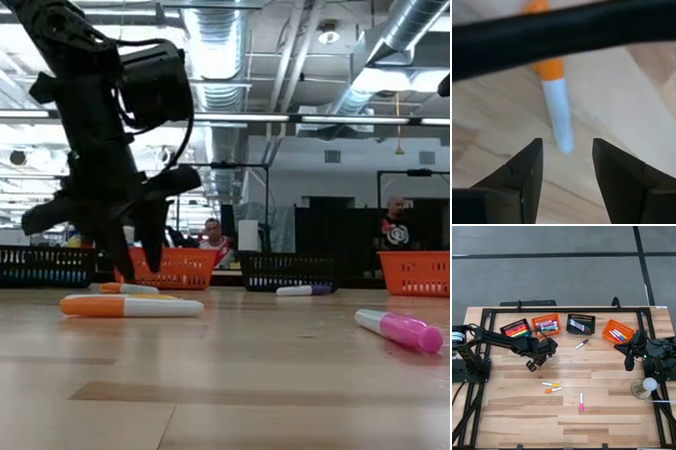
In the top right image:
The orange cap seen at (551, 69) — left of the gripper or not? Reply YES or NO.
YES.

